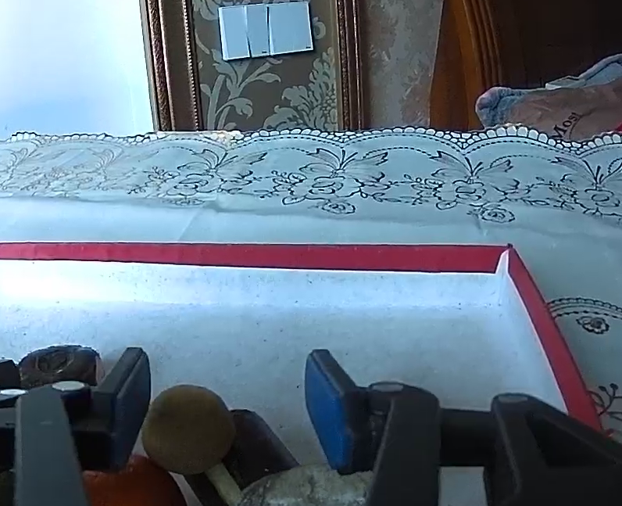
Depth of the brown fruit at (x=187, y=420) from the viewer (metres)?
Approximately 0.164 metres.
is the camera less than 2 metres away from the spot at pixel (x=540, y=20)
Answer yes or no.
Yes.
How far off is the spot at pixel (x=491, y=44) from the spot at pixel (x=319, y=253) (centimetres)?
Approximately 100.7 centimetres.
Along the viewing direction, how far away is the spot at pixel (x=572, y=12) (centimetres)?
Approximately 131.1 centimetres.
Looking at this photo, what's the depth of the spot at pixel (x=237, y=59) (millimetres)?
Approximately 924 millimetres.
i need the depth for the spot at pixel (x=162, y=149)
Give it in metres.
Approximately 0.599 metres.
